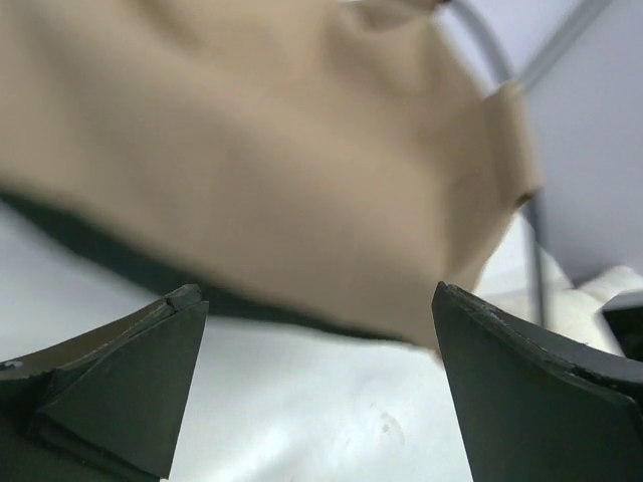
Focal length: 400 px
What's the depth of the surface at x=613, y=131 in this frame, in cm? 70.6
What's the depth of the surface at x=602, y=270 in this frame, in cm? 78.4
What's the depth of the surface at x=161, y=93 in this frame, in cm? 20.0
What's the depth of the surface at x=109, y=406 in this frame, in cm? 8.2
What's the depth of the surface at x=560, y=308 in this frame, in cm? 61.5
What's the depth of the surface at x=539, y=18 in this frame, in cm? 67.1
